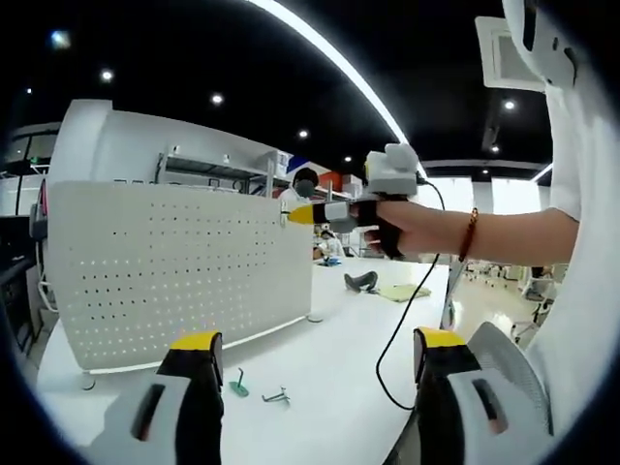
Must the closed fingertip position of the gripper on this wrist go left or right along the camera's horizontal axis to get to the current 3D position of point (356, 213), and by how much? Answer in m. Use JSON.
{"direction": "right", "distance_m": 0.055}

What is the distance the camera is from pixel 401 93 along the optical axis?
2.242 m

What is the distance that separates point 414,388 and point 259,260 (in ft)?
1.510

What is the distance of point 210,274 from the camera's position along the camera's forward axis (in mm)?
395

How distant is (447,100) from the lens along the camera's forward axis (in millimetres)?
2105

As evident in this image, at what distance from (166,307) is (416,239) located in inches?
17.69

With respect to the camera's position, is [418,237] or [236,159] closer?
[418,237]

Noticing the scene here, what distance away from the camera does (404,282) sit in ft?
3.609

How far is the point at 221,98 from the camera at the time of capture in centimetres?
194.2

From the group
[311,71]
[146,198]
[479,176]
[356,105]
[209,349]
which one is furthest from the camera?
[479,176]

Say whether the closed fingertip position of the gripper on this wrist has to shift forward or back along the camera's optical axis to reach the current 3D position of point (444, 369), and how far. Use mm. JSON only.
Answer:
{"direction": "back", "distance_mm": 65}

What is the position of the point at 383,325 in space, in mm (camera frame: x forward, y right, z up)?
(577, 214, -279)

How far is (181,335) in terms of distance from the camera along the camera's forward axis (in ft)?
1.088

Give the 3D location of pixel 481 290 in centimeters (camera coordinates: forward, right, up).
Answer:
(299.9, 335.1, -106.3)

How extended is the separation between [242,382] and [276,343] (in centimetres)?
17.2

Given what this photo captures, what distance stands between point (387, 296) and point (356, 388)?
1.966ft

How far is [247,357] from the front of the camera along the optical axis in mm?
391

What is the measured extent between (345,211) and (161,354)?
0.456 m

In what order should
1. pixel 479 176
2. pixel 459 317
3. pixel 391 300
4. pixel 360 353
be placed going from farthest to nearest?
pixel 479 176 → pixel 459 317 → pixel 391 300 → pixel 360 353

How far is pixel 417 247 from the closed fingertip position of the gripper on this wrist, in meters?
0.174

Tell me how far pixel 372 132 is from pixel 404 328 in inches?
156.41

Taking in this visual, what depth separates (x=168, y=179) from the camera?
81.89 inches

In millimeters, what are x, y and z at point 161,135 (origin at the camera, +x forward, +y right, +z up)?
(1918, -2069, 1373)

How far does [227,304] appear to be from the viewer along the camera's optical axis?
426mm

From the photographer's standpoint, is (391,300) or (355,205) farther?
(391,300)

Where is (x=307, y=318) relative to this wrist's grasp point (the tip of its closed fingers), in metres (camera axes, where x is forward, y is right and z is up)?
(0.518, -0.022, -0.218)
